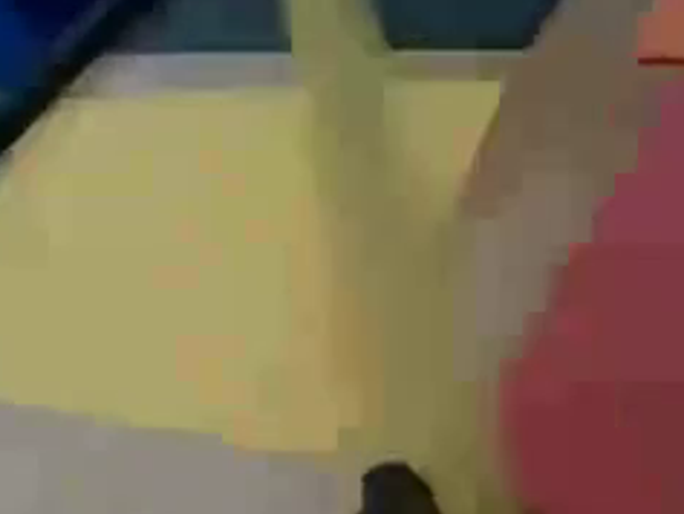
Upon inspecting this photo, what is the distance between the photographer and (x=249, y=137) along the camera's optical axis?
1.731 feet

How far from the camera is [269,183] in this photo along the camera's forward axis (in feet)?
1.605

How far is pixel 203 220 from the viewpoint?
0.484 metres

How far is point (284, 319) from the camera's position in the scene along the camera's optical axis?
0.412 metres

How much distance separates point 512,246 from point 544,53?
0.472 feet

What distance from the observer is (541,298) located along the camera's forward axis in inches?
14.65

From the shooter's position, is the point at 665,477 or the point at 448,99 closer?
the point at 665,477

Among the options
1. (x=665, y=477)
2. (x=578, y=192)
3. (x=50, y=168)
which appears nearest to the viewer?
(x=665, y=477)

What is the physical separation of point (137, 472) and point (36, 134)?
312 mm

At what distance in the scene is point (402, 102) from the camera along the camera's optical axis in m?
0.507

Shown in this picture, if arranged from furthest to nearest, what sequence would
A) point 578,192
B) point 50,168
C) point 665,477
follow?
1. point 50,168
2. point 578,192
3. point 665,477

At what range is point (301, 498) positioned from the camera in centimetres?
34.0

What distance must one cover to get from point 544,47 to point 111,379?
278 mm

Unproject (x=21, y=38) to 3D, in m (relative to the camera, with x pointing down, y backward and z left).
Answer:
(-0.355, -1.580, 0.527)

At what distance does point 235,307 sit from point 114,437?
0.262 ft

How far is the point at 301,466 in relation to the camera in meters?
0.351

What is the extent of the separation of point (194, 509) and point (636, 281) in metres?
0.192

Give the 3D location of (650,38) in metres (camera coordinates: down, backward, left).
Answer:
(-0.107, -0.477, -0.154)

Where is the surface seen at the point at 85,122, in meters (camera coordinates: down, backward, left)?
(-0.084, -0.604, 0.163)

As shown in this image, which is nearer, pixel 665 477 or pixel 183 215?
pixel 665 477

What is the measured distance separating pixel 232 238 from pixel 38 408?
12.3 cm

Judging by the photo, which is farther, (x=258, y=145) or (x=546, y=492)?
(x=258, y=145)

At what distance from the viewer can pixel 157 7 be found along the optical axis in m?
0.696
